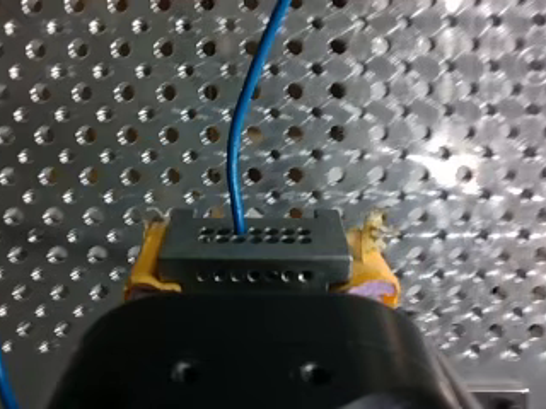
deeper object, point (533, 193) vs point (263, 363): point (533, 193)
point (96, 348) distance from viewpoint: 0.077 m
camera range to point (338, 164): 0.248 m
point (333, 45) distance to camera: 0.240 m
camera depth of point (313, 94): 0.242 m
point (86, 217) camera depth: 0.251 m
